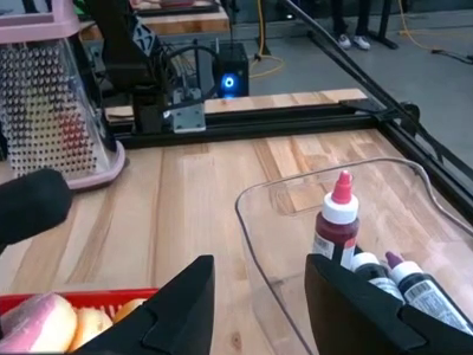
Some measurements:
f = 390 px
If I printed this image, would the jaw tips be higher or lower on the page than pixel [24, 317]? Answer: higher
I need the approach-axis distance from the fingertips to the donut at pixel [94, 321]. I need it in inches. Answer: 5 inches
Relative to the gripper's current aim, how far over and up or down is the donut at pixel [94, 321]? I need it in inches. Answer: 4 inches left, then 4 inches down
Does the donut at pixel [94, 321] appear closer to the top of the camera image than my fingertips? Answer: no
